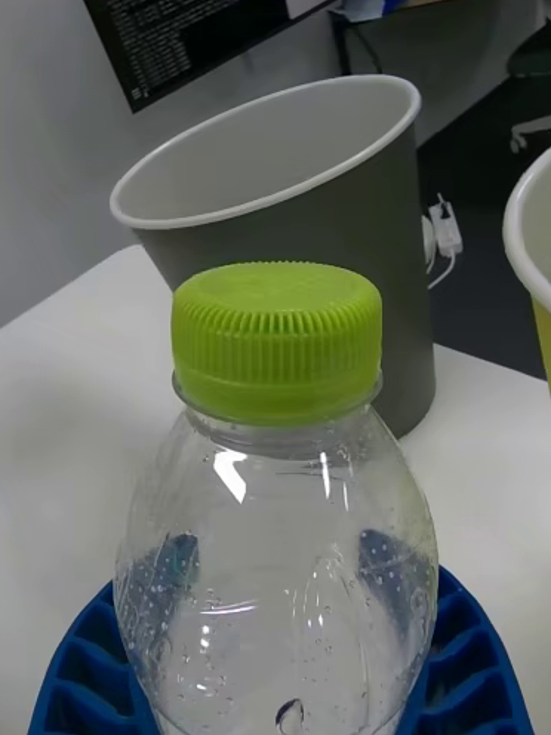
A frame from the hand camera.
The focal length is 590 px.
For my depth test, please say which of the surface at column 298, row 168 and the surface at column 108, row 169 is the farther object.

The surface at column 108, row 169.

What depth would a depth sensor at the camera report for the surface at column 365, row 67?

About 2.22 m.

Which of the two, the surface at column 464, row 581 or the surface at column 531, row 140, is further from the camera?

The surface at column 531, row 140.

Is the separation between the surface at column 339, row 31 and the camera under 3 m? Yes or no?

Yes.

